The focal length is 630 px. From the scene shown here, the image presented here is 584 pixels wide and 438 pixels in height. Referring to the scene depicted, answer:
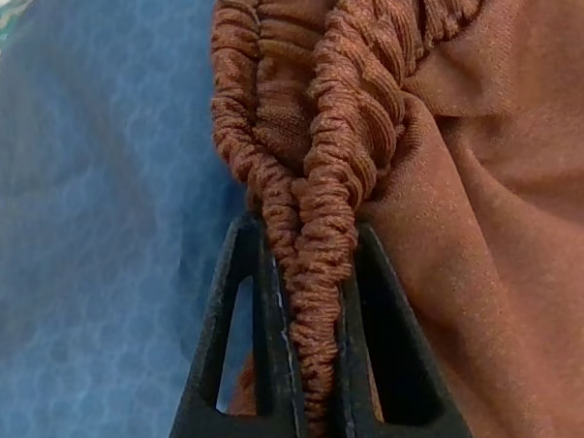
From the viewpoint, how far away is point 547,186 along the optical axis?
6.16 inches

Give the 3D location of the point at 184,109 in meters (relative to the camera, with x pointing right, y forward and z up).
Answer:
(-0.026, 0.151, 0.026)

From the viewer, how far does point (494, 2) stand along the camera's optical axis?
0.146 metres

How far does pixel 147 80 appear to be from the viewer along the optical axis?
15.7 cm

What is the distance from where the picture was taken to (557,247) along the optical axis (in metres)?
0.153

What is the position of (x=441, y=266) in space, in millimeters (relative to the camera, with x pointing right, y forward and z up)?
(31, 135, -10)

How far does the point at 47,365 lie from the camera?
152 millimetres

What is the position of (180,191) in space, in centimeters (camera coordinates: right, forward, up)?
(-2.7, 14.8, 0.6)

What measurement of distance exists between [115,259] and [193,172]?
29mm

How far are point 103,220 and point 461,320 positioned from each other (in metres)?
0.089

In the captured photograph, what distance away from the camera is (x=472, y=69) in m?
0.148

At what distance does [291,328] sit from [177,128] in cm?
6.9

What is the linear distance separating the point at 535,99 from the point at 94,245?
0.114 metres

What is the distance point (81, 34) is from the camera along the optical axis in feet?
0.562

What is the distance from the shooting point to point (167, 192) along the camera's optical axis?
0.148 metres

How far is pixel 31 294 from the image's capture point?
0.541 ft

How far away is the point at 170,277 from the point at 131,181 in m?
0.027

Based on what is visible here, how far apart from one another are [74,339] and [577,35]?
0.139 meters
